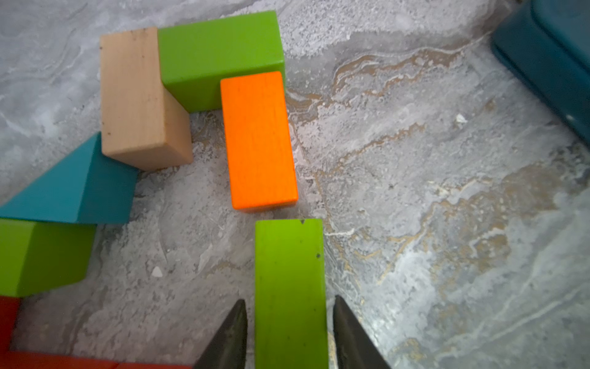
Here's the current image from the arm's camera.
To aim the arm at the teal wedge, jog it 9.5 cm left and 4.8 cm up.
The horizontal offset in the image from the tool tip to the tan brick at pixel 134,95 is 7.2 cm left.
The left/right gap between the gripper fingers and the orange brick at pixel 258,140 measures 1.4 cm left.
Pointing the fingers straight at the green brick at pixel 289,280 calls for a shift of 0.0 cm left and 1.7 cm up.
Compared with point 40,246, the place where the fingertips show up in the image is lower.
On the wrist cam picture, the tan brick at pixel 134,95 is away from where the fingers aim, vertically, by 8.1 cm up.
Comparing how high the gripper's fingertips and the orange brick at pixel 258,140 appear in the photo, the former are lower.
